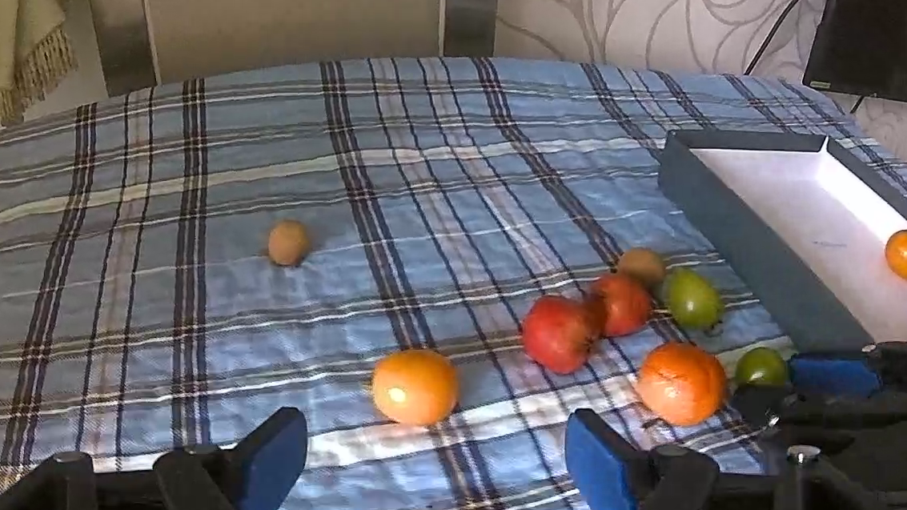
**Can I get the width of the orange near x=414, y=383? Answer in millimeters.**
34 mm.

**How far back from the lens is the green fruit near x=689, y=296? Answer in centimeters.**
27.9 cm.

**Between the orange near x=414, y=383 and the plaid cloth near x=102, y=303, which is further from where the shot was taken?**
The plaid cloth.

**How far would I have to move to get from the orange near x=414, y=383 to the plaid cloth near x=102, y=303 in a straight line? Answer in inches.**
7.0 in.

